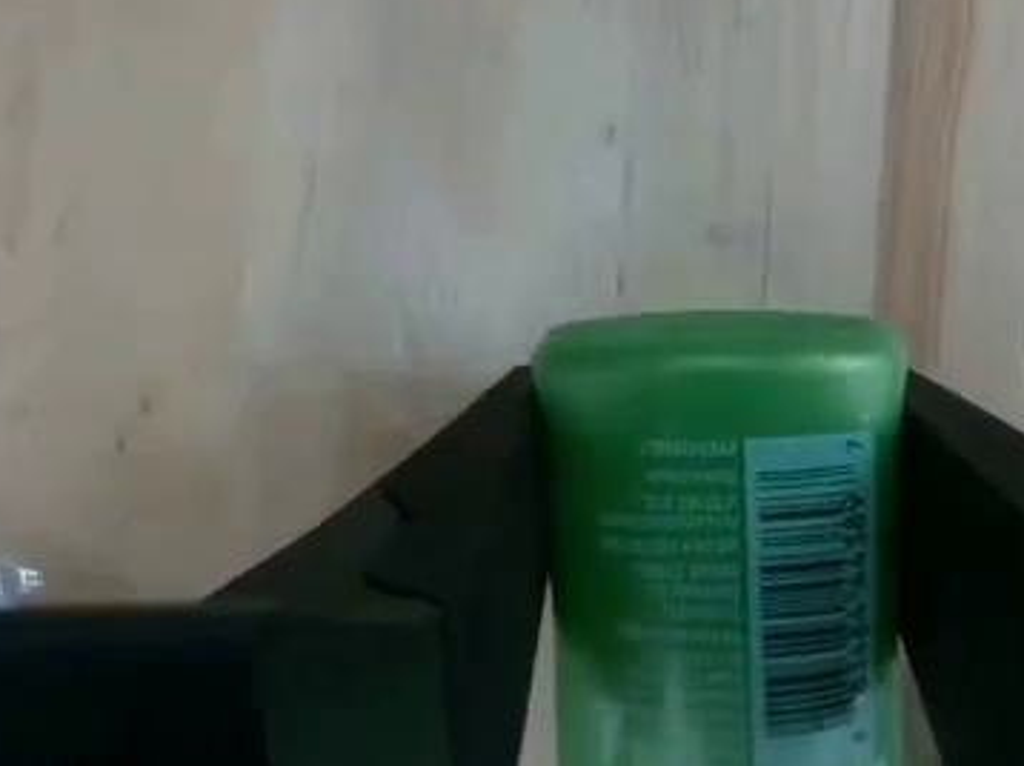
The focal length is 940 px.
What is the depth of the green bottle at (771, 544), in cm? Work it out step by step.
Physical span ≈ 3.2 cm
Endpoints: (553, 544), (893, 544)
Span in the image = 893 - 553 = 340 px
Distance = focal length * physical span / span in the image = 940 * 3.2 / 340 = 8.8 cm
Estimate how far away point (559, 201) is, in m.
0.128
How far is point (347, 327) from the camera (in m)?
0.127
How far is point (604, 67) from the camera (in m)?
0.129
